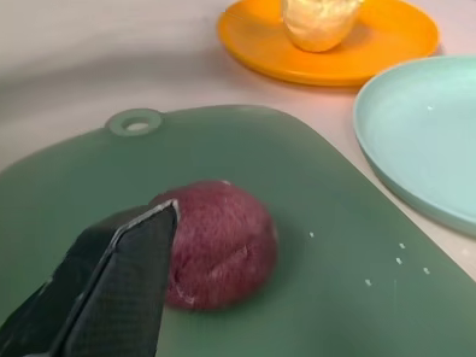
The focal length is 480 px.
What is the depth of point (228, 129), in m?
0.32
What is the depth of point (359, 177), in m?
0.28
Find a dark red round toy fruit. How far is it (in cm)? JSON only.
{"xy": [225, 243], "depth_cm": 18.6}
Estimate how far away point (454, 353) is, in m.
0.20
